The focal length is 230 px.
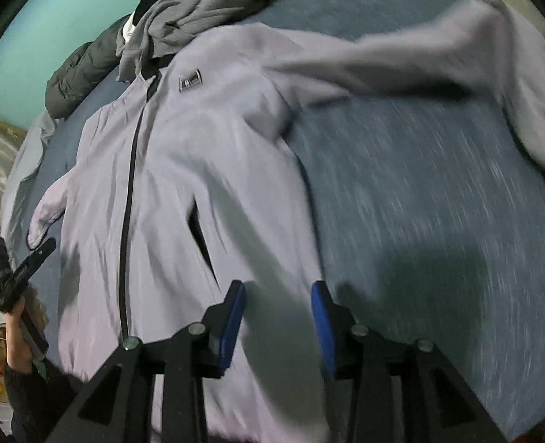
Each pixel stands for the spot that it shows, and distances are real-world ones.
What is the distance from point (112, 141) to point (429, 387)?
51.2 cm

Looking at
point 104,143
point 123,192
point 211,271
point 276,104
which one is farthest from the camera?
point 104,143

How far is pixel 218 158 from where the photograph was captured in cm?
20.6

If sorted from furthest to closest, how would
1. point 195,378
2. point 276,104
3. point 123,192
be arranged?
point 123,192 > point 276,104 > point 195,378

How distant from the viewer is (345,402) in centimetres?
12.0

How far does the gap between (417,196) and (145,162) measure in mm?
313

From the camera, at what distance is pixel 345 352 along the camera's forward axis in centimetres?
6.9

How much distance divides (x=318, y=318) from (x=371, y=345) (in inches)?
1.39

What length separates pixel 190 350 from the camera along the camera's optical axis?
6.5 centimetres

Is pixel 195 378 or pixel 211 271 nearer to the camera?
pixel 195 378

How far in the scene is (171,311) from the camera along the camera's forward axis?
17.5 cm

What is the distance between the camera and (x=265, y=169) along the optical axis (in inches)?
7.49

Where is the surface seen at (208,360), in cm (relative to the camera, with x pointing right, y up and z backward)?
(-2.3, -4.9, -6.6)

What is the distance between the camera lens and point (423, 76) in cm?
16.1

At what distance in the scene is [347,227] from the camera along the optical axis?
166mm

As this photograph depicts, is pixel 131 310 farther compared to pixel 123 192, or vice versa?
pixel 123 192

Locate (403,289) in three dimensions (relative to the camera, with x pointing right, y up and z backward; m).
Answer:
(0.095, -0.049, -0.137)

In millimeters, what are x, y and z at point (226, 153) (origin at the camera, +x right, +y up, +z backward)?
(-43, 64, -203)

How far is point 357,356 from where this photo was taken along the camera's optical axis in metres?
0.067

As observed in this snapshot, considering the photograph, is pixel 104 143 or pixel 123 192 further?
pixel 104 143

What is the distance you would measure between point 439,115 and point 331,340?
22.8 centimetres

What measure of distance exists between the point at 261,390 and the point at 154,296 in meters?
0.128

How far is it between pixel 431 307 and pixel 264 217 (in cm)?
14.8
